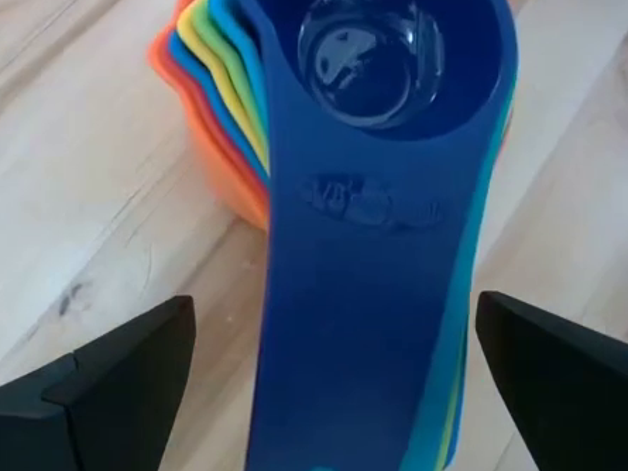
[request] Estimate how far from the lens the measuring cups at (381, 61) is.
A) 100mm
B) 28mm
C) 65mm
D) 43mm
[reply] A) 100mm
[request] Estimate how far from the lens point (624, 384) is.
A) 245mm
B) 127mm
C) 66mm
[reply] C) 66mm
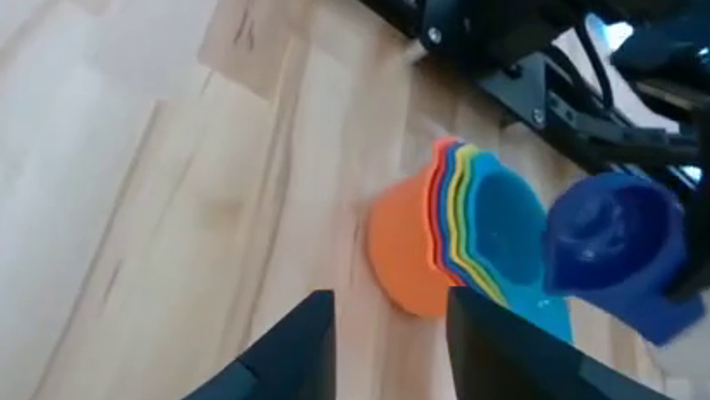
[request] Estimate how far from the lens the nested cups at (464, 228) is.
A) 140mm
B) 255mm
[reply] B) 255mm
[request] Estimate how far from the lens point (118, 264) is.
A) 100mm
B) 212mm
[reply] B) 212mm
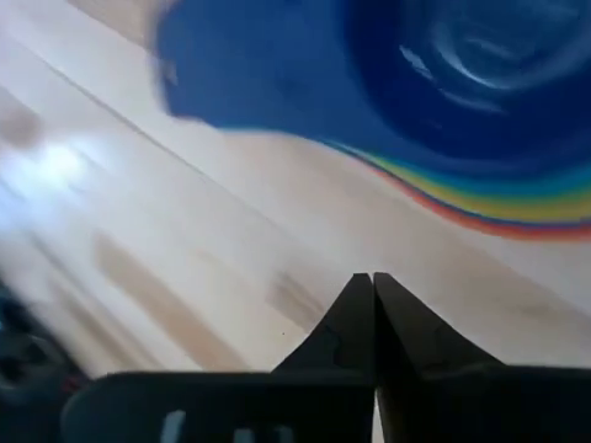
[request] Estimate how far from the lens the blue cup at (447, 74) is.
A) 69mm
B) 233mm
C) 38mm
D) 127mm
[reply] D) 127mm
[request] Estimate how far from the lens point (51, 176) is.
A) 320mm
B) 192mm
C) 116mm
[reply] A) 320mm
